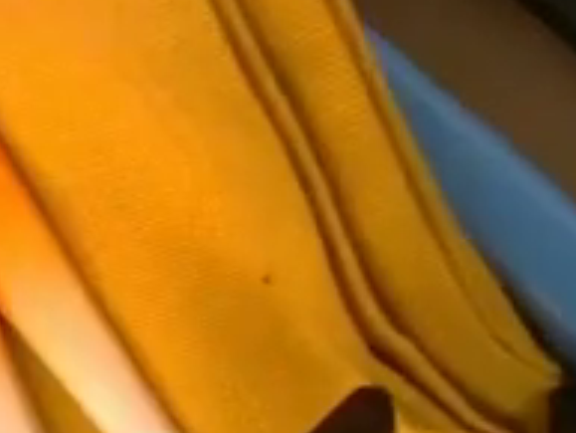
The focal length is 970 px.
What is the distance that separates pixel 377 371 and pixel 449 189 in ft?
0.071

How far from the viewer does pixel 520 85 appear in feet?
0.339

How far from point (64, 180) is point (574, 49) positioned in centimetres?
5.6

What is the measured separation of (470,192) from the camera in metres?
0.100

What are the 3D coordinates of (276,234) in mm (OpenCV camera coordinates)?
(-1, 2, 104)

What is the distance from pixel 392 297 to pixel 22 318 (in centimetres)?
4.2

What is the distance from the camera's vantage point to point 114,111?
0.341 feet

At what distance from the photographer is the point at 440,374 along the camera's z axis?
105mm

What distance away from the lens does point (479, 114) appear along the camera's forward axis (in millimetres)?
102

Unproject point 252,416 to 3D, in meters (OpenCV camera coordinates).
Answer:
(-0.004, 0.023, 0.110)

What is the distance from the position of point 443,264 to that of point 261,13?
3.2cm

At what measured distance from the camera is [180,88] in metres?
0.102

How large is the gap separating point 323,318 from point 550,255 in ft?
0.083

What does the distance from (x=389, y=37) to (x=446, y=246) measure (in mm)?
23

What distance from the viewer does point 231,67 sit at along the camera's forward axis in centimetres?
10.0

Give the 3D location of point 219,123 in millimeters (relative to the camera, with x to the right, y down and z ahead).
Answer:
(-7, -10, 102)

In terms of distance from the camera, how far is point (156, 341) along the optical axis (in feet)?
0.362

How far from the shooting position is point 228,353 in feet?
0.358
